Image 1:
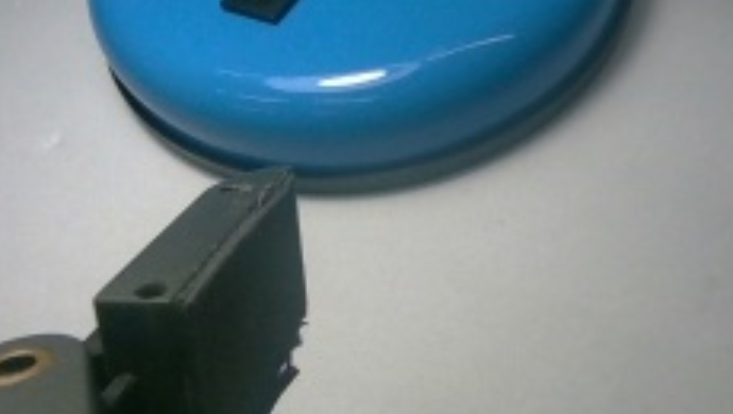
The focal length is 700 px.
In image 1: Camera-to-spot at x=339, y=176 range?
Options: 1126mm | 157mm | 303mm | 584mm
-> 157mm
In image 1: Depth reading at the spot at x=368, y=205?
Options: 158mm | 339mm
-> 158mm
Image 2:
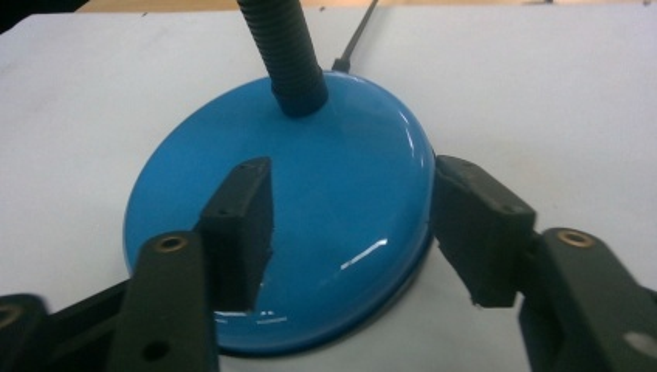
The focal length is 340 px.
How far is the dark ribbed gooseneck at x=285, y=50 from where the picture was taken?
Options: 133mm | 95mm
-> 133mm
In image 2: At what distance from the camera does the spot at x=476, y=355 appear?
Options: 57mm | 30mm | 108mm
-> 108mm
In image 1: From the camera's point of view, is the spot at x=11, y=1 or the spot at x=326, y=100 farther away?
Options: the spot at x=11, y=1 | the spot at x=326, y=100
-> the spot at x=11, y=1
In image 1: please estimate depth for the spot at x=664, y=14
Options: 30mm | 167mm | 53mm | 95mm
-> 167mm
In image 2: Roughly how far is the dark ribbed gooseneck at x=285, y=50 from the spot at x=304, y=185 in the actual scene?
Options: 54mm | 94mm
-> 54mm
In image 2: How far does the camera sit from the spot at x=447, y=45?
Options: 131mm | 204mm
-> 204mm
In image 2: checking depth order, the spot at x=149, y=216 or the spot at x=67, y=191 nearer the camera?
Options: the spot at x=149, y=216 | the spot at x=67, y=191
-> the spot at x=149, y=216
